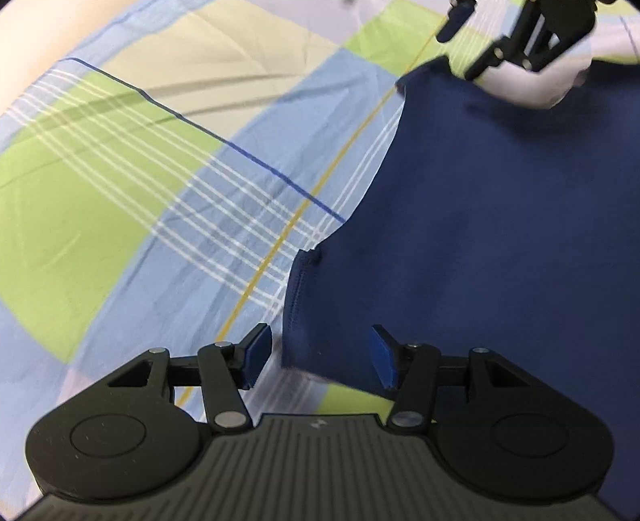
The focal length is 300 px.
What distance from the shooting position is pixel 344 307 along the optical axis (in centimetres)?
16.7

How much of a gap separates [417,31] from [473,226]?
23.6 cm

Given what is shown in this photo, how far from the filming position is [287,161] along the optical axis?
18.8 centimetres

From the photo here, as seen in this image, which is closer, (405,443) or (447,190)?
(405,443)

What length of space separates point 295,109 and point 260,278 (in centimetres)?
12.5

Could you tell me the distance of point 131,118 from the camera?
6.13 inches

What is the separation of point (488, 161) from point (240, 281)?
195 mm

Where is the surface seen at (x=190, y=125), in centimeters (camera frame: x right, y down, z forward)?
(-8.5, -8.8, 17.1)

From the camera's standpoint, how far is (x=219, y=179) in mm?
171

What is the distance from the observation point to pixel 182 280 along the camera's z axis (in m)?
0.15

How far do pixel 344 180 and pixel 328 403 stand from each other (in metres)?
0.14

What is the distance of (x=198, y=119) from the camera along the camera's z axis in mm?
174

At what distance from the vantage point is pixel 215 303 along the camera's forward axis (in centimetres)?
15.6

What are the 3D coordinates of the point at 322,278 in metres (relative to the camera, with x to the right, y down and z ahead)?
(0.001, 0.010, 0.173)

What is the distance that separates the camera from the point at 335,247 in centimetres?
18.0

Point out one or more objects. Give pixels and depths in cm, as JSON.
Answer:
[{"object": "checked bedsheet", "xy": [119, 191], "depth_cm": 14.6}, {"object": "navy shirt", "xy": [502, 224], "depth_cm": 17.7}]

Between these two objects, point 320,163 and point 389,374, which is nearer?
point 389,374

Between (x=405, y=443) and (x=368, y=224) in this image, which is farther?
(x=368, y=224)
